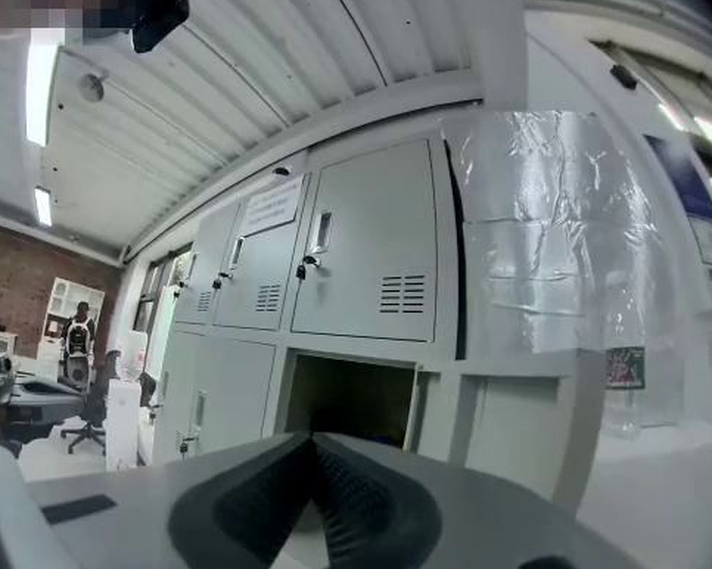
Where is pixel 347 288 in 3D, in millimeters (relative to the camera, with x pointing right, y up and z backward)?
(-15, -6, -392)

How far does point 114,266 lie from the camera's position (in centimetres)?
258.2

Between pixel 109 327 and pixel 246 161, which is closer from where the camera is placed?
pixel 246 161

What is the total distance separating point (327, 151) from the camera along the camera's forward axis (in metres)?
1.375

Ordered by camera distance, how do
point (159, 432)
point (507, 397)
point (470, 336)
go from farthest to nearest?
point (159, 432)
point (470, 336)
point (507, 397)

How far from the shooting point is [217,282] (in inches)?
20.52

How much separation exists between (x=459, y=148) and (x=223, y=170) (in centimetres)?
199.7

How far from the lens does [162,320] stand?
2140mm

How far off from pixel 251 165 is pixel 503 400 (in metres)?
1.964

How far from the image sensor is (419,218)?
0.387 meters

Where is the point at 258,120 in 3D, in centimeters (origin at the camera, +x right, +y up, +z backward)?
(-64.6, 122.3, -136.0)

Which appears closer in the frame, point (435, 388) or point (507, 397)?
point (507, 397)

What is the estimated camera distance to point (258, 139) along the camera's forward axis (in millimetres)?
1517

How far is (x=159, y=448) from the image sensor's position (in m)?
0.446

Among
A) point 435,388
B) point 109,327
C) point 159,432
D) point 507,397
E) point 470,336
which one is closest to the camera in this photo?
point 507,397

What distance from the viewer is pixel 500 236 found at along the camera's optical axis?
0.378m

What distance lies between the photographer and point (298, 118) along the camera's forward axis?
1402mm

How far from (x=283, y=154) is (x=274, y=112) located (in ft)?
0.995

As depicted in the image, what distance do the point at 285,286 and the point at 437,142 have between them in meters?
0.441

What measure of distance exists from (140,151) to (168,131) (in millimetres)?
410

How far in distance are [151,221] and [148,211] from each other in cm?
29.0

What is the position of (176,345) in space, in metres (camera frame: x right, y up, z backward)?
(-0.592, -0.191, -0.571)

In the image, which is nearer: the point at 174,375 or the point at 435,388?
the point at 435,388
